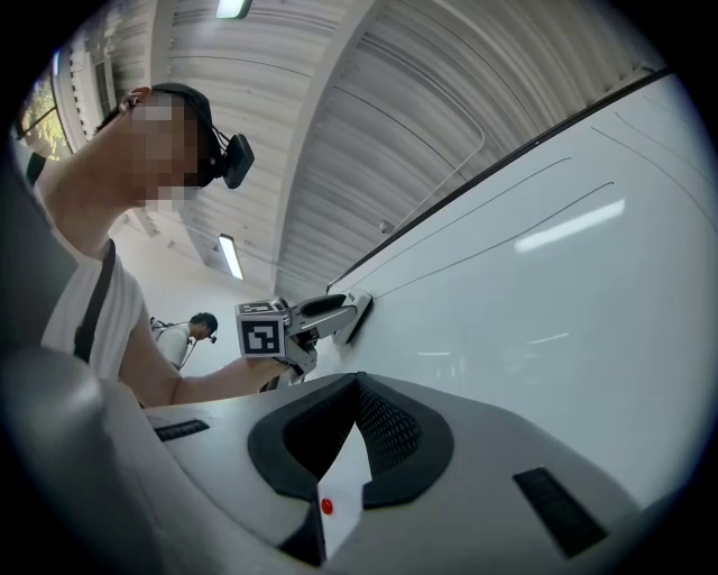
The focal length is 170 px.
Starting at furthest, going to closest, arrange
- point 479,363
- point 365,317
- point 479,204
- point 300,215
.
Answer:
point 300,215
point 365,317
point 479,204
point 479,363

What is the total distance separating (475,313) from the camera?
0.565ft

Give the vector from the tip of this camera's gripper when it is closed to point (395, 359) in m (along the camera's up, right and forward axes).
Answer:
(-0.065, 0.069, 0.138)

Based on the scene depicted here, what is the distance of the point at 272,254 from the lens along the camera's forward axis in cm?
276.3

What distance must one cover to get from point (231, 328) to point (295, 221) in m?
2.73

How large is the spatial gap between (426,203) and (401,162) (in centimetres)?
51.6

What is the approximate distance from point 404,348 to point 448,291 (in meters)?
0.11

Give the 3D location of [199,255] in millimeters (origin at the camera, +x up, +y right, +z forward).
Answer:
(634, -3515, 2992)

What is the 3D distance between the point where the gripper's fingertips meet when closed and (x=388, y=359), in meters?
0.17

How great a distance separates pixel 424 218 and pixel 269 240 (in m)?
2.69

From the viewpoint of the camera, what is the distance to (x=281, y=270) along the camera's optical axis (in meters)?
3.20

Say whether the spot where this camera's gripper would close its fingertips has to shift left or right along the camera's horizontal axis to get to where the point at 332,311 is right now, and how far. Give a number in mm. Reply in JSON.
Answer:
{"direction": "left", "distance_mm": 32}

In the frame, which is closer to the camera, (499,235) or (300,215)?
(499,235)

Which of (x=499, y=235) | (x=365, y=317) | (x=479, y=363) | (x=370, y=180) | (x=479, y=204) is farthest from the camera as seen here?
(x=370, y=180)

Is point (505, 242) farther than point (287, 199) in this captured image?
No

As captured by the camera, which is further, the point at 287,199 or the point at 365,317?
the point at 287,199

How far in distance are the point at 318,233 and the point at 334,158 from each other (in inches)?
40.68

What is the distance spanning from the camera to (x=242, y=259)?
9.881 ft

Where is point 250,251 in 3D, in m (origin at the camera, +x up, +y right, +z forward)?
(0.600, -1.916, 2.803)

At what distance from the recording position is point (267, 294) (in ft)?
12.41

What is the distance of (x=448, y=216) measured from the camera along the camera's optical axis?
273 millimetres

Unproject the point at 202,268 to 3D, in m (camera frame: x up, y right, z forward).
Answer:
(0.349, -3.641, 3.229)

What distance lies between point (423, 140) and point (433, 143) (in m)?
0.09

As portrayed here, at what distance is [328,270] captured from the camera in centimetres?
294.3

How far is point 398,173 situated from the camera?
4.565 ft

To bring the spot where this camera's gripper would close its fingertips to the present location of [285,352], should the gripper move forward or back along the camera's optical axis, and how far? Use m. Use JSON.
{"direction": "forward", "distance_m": 0.137}

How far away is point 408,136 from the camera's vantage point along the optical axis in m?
1.09
